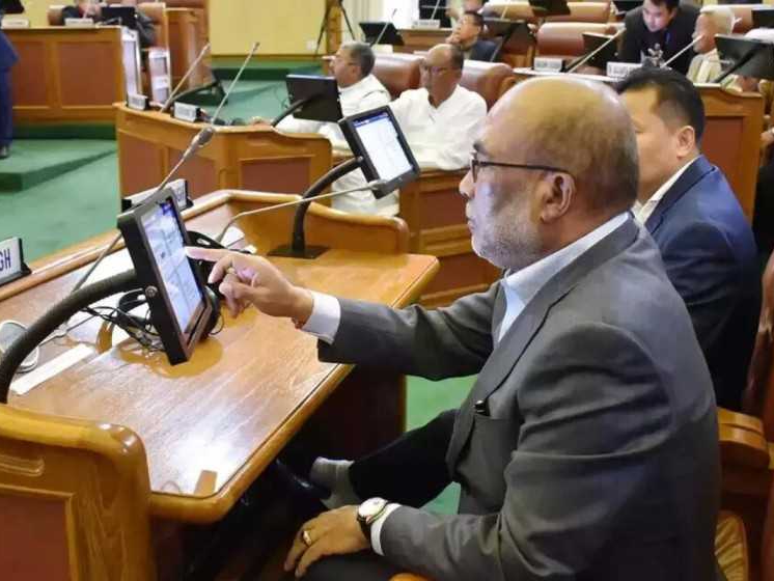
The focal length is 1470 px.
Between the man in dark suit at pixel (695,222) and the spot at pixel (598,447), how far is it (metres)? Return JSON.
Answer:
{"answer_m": 0.928}
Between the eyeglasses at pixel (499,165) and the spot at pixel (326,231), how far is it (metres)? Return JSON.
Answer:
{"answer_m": 1.292}
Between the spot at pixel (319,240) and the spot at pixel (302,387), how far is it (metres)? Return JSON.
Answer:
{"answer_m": 0.949}
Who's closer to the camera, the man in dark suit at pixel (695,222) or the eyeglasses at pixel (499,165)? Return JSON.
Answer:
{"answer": "eyeglasses"}
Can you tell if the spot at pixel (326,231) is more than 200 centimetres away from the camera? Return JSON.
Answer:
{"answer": true}
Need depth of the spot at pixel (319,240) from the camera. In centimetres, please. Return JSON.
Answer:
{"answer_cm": 342.0}
